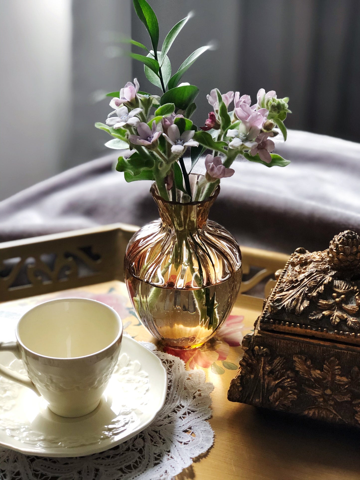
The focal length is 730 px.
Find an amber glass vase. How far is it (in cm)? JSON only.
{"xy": [182, 272], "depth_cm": 60.1}
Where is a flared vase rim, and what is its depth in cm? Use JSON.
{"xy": [182, 203], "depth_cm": 57.6}
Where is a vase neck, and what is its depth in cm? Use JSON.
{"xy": [183, 211], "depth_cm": 58.7}
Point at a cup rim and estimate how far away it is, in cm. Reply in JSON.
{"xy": [71, 299], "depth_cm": 57.0}
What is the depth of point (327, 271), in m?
0.56
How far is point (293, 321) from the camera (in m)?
0.54
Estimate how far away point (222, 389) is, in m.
0.60
